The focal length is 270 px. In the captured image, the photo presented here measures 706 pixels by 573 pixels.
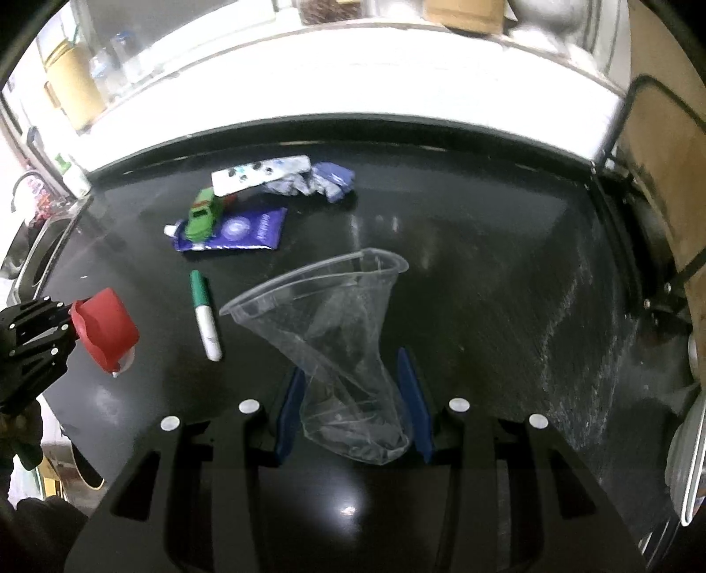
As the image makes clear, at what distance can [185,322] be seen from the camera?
227 mm

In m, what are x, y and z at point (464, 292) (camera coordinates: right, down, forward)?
(0.094, 0.003, 0.220)

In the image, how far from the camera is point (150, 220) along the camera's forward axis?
314 mm

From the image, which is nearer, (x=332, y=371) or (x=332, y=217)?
(x=332, y=371)

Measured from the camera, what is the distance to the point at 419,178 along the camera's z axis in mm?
291

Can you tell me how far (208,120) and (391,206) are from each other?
1.132 feet

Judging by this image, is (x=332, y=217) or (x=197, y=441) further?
(x=332, y=217)

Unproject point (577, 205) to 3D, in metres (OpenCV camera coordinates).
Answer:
(0.302, -0.114, 0.262)

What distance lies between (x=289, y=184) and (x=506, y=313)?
251 millimetres

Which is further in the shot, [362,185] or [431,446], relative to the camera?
[362,185]

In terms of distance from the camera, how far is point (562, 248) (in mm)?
233

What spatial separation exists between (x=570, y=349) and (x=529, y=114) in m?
0.287

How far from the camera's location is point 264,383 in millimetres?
196

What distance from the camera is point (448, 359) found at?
0.195 meters

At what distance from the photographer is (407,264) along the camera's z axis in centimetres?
23.4

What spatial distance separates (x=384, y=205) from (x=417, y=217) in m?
0.037

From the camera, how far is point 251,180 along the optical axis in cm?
25.9
